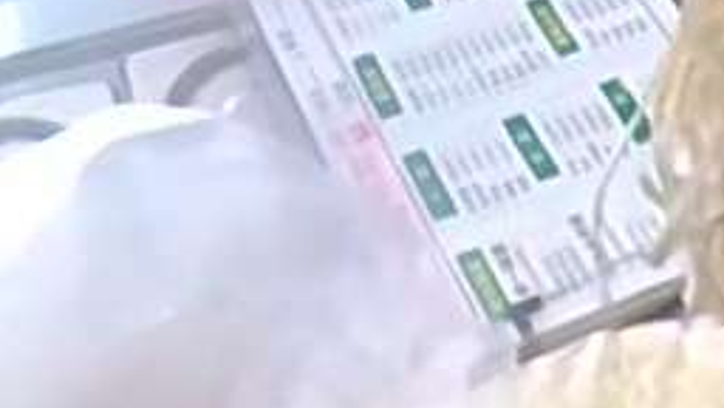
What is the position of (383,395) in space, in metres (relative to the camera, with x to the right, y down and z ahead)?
(0.009, 0.075, 0.639)

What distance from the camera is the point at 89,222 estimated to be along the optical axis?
0.67 metres

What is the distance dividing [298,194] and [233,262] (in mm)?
41

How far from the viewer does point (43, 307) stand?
627mm

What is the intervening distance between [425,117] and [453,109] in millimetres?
17

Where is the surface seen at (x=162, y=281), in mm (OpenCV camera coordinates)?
(-81, 31, 676)

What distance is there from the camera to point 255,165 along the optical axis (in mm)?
702

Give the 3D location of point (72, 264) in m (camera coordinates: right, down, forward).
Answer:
(-0.113, 0.023, 0.651)

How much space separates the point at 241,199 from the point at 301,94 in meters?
0.17

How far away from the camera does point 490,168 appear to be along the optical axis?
81.9 cm

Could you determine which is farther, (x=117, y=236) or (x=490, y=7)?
(x=490, y=7)

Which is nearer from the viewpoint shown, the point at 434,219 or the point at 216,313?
the point at 216,313

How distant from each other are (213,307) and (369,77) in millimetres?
225

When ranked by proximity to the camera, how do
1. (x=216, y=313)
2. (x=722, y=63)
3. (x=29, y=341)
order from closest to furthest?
(x=722, y=63), (x=29, y=341), (x=216, y=313)

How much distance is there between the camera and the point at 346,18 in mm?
894

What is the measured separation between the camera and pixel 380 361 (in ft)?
2.16

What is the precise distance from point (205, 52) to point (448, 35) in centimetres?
14.1

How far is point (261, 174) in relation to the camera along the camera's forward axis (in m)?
0.70

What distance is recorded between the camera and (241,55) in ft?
3.02

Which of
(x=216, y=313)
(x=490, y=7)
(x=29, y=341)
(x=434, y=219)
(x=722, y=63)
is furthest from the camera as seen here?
(x=490, y=7)

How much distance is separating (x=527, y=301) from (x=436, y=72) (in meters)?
0.16

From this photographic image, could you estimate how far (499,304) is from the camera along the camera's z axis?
30.08 inches

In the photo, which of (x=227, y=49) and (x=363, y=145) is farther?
(x=227, y=49)
